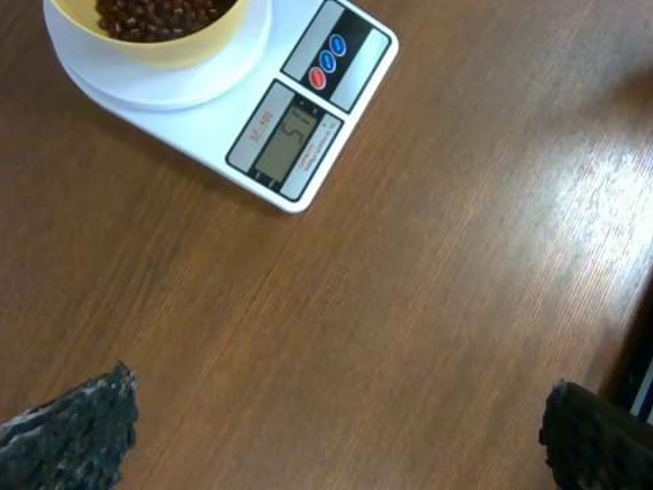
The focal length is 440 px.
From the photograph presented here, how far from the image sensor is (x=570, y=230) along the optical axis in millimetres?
322

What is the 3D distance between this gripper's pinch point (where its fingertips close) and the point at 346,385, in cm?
21.4

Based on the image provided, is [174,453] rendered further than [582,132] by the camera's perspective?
No

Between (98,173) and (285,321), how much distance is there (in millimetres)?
164

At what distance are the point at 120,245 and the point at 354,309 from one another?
165mm

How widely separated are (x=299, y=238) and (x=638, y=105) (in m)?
0.29

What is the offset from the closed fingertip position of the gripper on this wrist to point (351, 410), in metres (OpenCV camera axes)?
(0.014, 0.078, 0.203)

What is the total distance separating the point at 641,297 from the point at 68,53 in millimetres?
429

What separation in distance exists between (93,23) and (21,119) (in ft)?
0.32

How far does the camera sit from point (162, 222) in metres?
0.31

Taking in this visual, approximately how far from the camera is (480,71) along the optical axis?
33.5 cm

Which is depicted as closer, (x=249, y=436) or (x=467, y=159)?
(x=249, y=436)

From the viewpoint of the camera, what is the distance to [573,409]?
0.285ft

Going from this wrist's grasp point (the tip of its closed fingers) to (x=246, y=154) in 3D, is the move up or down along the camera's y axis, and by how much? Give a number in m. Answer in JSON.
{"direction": "up", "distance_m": 0.094}

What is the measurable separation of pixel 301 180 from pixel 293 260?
0.06 m

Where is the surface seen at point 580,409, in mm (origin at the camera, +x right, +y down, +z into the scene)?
(50, 33, 84)

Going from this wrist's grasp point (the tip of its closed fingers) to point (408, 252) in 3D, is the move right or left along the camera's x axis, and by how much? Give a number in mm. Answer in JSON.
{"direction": "right", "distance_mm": 55}

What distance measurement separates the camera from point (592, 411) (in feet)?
0.26

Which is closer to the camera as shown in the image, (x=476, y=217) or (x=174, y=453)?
(x=174, y=453)

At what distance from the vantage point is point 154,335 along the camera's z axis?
11.77 inches

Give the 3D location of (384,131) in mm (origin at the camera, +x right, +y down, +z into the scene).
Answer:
(43, -84, 324)

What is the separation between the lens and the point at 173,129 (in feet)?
0.96

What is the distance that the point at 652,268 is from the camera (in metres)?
0.32

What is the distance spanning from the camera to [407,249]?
31.4cm

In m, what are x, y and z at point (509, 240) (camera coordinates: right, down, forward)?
(0.135, -0.004, 0.318)
